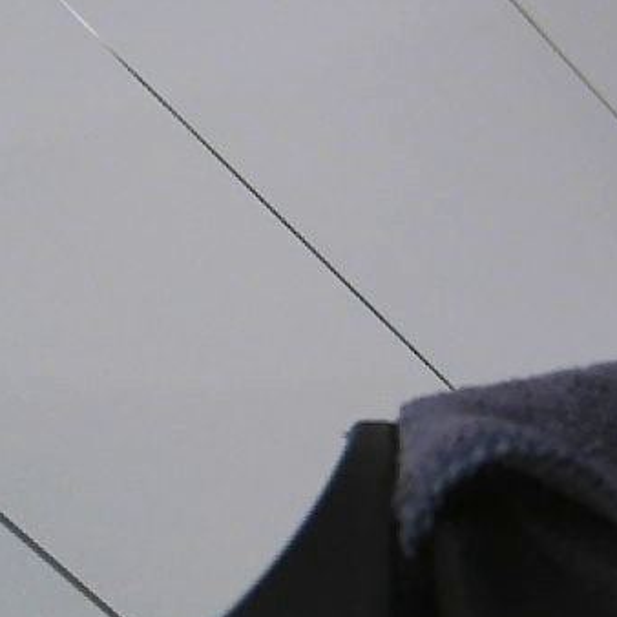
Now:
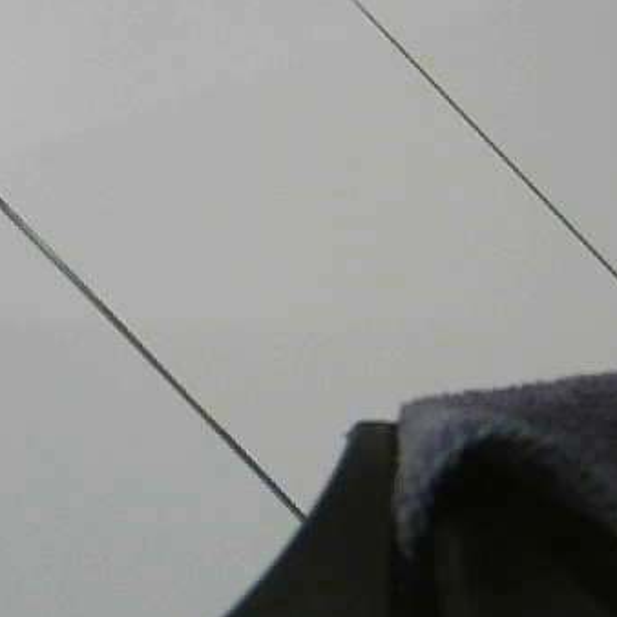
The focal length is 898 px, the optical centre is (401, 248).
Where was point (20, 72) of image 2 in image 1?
out of view
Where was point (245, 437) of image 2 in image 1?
[7, 510]
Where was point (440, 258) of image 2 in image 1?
[211, 317]
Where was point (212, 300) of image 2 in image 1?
out of view
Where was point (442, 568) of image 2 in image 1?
on the gripper
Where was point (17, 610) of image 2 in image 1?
out of view
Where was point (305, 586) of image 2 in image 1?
on the gripper
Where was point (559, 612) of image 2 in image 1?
on the gripper
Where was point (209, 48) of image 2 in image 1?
out of view
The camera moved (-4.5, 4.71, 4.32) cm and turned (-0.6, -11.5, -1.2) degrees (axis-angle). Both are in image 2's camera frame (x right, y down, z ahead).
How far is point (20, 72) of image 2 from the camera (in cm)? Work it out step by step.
Same point in image 1: out of view, so can't triangulate
Depth: about 82.1 cm
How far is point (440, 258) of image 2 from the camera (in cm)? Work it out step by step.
Same point in image 1: (211, 317)
Lens distortion: small
Without the rotation = (211, 317) rotated by (0.6, 11.5, 1.2) degrees = (393, 304)
Disparity in x = 393 - 440 = -47 px
Pixels from centre = 393 - 401 = -8 px
Depth = (focal length * move right - pixels from centre * move ahead) / disparity = (898 * (-4.5) - (-8) * 4.32) / (-47) = (-4041 - (-34.56)) / (-47) = -4006.44 / (-47) = 85.2 cm
